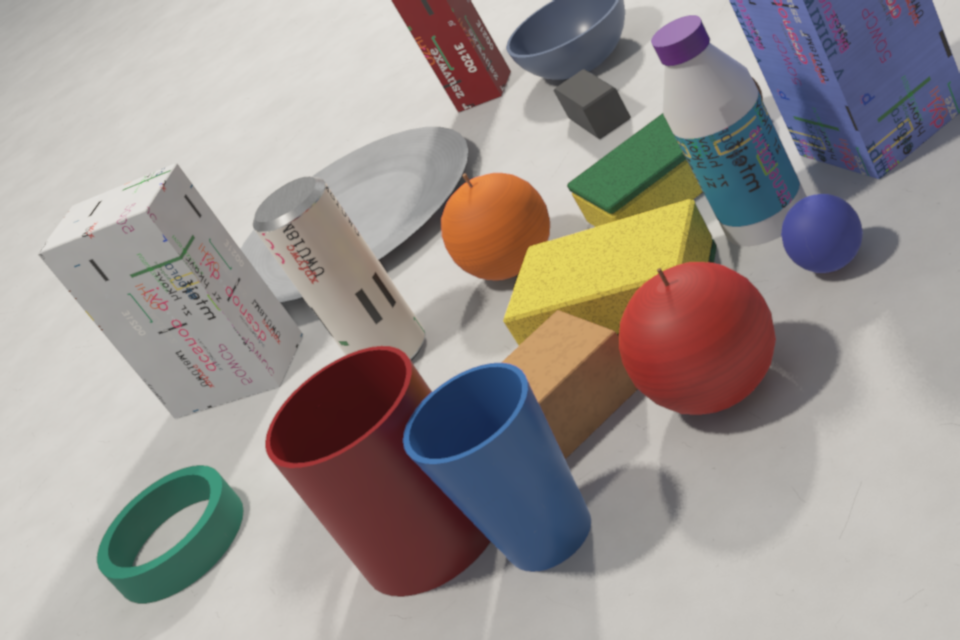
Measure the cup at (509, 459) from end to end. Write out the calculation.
Actual size ≈ 10.4 cm
Endpoints: (439, 386), (585, 538)
Size in the image = √((585 - 439)² + (538 - 386)²) = 211 px
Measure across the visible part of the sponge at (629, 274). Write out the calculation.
Actual size ≈ 13.0 cm
Endpoints: (506, 311), (716, 249)
Size in the image = √((716 - 506)² + (311 - 249)²) = 219 px
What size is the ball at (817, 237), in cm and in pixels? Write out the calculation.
Actual size ≈ 4.2 cm
Endpoints: (793, 261), (850, 205)
Size in the image = √((850 - 793)² + (261 - 205)²) = 80 px
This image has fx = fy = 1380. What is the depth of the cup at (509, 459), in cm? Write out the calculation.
Distance from the camera = focal length · actual size / size in the image = 1380 · 10.4 / 211 = 68.0 cm
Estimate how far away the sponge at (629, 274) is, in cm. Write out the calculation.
Distance from the camera = focal length · actual size / size in the image = 1380 · 13.0 / 219 = 81.9 cm
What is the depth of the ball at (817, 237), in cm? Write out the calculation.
Distance from the camera = focal length · actual size / size in the image = 1380 · 4.2 / 80 = 72.5 cm
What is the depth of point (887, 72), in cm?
77.9
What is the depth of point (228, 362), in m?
0.96
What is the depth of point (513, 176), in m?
0.91
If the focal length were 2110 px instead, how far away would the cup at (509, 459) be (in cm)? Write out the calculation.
Distance from the camera = focal length · actual size / size in the image = 2110 · 10.4 / 211 = 104.0 cm
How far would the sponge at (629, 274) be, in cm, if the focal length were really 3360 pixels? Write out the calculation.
Distance from the camera = focal length · actual size / size in the image = 3360 · 13.0 / 219 = 199.5 cm
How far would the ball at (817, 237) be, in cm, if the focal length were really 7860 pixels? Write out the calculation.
Distance from the camera = focal length · actual size / size in the image = 7860 · 4.2 / 80 = 412.6 cm
